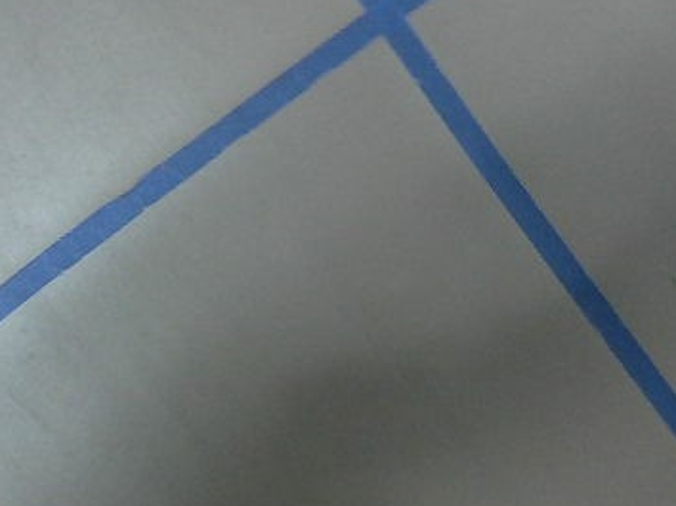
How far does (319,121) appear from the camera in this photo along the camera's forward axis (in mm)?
329

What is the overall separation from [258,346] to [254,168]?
0.068 metres

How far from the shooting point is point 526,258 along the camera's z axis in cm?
34.0

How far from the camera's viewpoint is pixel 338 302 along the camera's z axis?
1.105 ft

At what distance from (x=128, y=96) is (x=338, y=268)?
101 mm

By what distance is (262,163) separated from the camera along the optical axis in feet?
1.081

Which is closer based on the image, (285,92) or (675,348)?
(285,92)

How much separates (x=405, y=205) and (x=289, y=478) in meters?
0.115

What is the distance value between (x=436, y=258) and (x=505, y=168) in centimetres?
4.2

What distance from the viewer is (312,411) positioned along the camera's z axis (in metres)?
0.340

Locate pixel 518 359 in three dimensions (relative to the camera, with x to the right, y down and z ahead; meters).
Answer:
(0.070, 0.041, 0.344)

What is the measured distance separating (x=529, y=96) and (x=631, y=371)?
0.114 metres

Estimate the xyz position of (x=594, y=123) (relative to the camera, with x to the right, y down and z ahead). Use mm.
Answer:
(96, -49, 336)

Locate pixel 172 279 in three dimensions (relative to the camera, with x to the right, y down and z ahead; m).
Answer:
(-0.062, 0.010, 0.332)

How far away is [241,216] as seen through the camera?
33.1 centimetres

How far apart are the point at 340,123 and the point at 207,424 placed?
0.413 ft

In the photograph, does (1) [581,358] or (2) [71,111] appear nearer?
(2) [71,111]

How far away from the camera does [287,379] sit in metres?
0.338

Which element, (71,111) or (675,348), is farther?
(675,348)

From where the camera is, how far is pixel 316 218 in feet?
1.092

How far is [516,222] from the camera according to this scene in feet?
1.107
